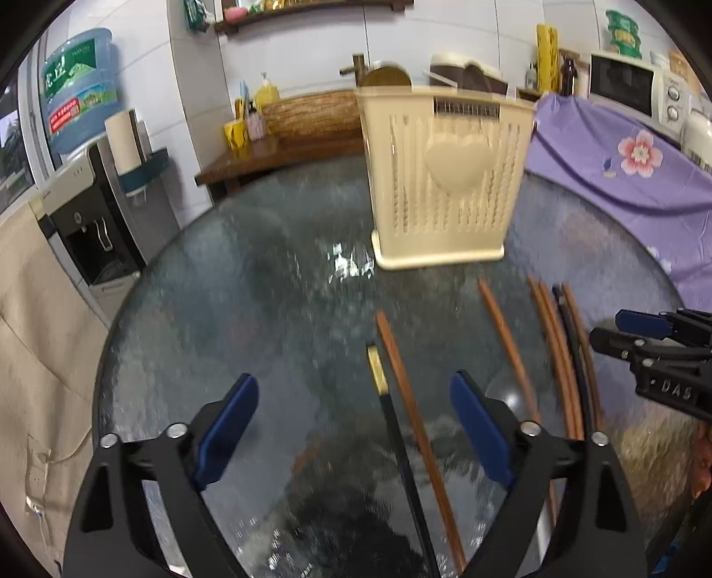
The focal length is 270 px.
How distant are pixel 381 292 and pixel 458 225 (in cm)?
9.1

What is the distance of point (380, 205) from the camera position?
0.684ft

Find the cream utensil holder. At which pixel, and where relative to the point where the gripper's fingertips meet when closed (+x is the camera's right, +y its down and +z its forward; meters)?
(445, 177), offset (0.069, -0.128, 0.057)

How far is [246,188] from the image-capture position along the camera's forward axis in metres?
0.47

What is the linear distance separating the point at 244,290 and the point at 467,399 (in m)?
0.23

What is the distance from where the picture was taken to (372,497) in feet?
0.40

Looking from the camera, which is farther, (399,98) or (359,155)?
(359,155)

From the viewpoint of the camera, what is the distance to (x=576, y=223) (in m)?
0.30

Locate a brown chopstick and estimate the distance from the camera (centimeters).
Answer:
[410, 400], 16.0 centimeters

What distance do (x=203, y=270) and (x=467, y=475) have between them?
324 millimetres

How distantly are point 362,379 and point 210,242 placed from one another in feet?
0.96

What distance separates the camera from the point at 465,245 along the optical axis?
0.787 ft

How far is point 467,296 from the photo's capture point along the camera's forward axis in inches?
8.65

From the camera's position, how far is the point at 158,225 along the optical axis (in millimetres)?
689

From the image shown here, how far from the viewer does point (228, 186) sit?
0.71m

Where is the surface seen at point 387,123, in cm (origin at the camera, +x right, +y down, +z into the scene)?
(2.2, -11.9, 15.6)

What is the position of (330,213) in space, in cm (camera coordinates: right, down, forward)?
(-3.3, -11.2, 34.6)

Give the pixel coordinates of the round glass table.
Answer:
(249, 284)

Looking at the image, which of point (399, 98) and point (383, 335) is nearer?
point (399, 98)

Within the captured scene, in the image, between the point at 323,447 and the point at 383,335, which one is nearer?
the point at 323,447
